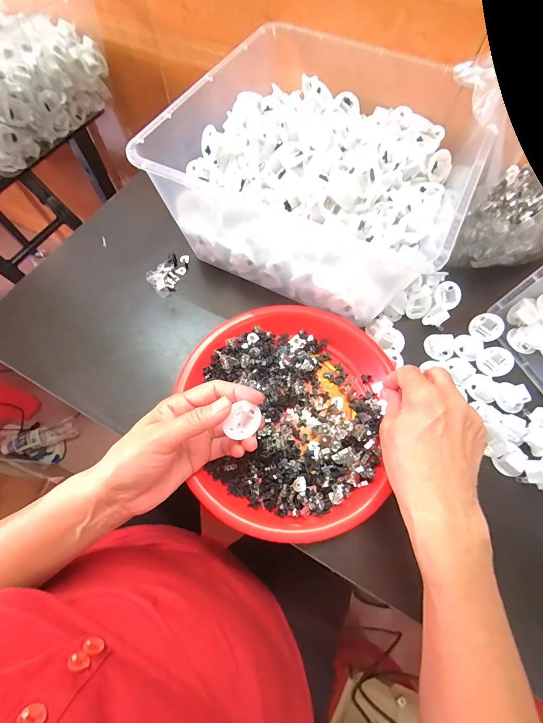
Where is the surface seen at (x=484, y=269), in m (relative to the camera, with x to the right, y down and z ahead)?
(0.277, -0.120, 0.409)

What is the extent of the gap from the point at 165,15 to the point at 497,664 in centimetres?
76.9

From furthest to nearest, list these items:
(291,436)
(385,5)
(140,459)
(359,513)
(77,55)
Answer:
(77,55) → (385,5) → (291,436) → (359,513) → (140,459)

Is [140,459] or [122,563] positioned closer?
[140,459]

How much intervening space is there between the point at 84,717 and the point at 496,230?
1.764 feet

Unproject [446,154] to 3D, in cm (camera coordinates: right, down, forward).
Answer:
(20.0, -23.7, 35.9)

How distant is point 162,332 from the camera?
0.38 meters

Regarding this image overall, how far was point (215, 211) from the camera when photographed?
1.145ft

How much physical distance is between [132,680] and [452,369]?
0.39m

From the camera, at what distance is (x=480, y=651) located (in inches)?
7.30

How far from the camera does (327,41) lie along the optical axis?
0.38 metres

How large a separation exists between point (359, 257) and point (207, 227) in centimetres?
17.7

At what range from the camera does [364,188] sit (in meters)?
0.33

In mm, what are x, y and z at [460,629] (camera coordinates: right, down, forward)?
(116, 164, 192)

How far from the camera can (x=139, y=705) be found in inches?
7.67

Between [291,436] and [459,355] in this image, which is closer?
[291,436]

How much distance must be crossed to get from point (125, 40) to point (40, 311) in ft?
1.51

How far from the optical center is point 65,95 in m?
0.49

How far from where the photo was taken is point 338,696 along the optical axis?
480 millimetres

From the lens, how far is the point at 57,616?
220mm

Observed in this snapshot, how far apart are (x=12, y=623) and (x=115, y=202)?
0.47 meters

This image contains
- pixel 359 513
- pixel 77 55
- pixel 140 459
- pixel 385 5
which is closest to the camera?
pixel 140 459

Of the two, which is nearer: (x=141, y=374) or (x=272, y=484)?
(x=272, y=484)
